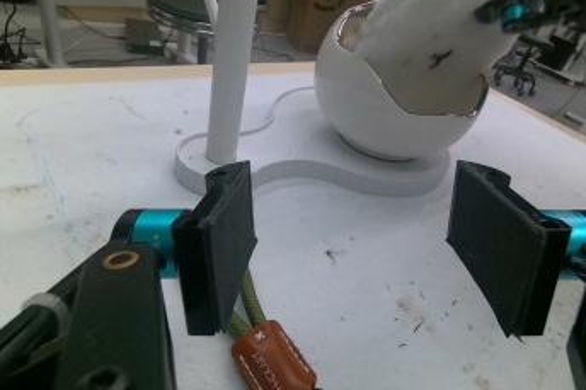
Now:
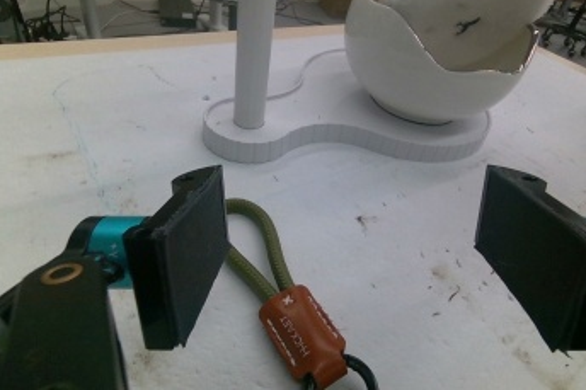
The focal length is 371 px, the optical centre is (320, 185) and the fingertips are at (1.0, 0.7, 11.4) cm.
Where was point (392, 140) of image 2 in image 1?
[359, 176]
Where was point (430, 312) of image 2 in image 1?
[396, 344]
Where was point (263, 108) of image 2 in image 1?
[235, 143]
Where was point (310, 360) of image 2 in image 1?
out of view
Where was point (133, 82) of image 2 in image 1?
[103, 114]
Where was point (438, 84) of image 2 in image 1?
[401, 125]
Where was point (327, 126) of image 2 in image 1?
[298, 162]
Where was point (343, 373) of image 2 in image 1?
out of view
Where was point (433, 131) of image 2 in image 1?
[397, 168]
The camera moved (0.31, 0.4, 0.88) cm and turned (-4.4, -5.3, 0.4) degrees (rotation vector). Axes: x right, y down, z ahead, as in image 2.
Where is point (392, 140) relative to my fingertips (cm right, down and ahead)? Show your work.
In image 1: (359, 176)
Lens distortion: small
With the camera's turn undone = (359, 176) rotated by (4.4, 5.3, -0.4) degrees = (394, 147)
Parallax in y = 147 - 140 = 7 px, too small to triangulate
Depth: about 26.7 cm
Right of the camera = (x - centre x) * depth / focal length = (392 - 320) * 26.7 / 371 = 5.2 cm
Down from the camera = (y - centre y) * depth / focal length = (140 - 185) * 26.7 / 371 = -3.2 cm
Offset = (right, down, depth) - fingertips = (5.2, -3.2, 26.7) - (1.0, 0.7, 11.4) = (4.2, -3.9, 15.3) cm
Between the fingers? no
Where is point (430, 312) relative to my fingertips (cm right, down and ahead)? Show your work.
In image 1: (396, 344)
Lens distortion: small
With the camera's turn undone = (396, 344) rotated by (4.4, 5.3, -0.4) degrees = (431, 314)
Parallax in y = 314 - 312 = 2 px, too small to triangulate
Depth: about 17.9 cm
Right of the camera = (x - centre x) * depth / focal length = (430 - 320) * 17.9 / 371 = 5.3 cm
Down from the camera = (y - centre y) * depth / focal length = (312 - 185) * 17.9 / 371 = 6.1 cm
Offset = (right, down, depth) - fingertips = (5.3, 6.1, 17.9) - (1.0, 0.7, 11.4) = (4.3, 5.4, 6.5) cm
Between the fingers? no
